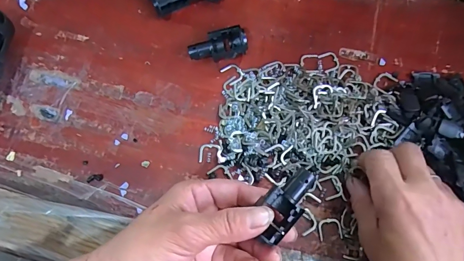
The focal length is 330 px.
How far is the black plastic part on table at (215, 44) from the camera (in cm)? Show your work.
Endpoints: (188, 53), (247, 38)
Actual size ~ 5.6 cm
Apparent size = sqrt((247 - 188)**2 + (53 - 38)**2) = 61 px
Depth = focal length * actual size / apparent size = 330 * 5.6 / 61 = 30.3 cm
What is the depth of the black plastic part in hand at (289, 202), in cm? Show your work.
Endpoints: (312, 172), (256, 239)
Actual size ~ 5.6 cm
Apparent size = sqrt((312 - 256)**2 + (239 - 172)**2) = 87 px
Depth = focal length * actual size / apparent size = 330 * 5.6 / 87 = 21.2 cm
